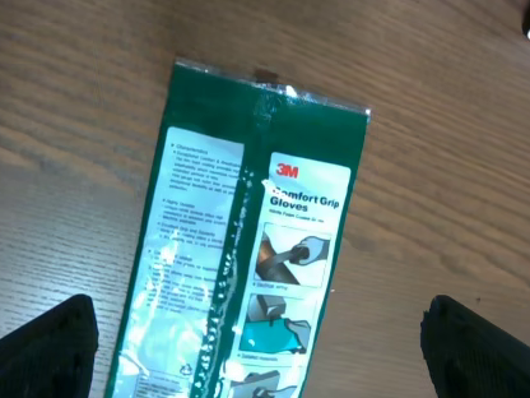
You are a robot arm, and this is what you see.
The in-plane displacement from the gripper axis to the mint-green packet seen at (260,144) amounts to 0.001 metres to the right and 0.034 metres down.
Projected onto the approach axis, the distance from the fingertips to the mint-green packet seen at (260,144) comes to 0.185 metres.
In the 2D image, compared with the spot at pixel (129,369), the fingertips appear higher.
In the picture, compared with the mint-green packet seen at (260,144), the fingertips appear lower.
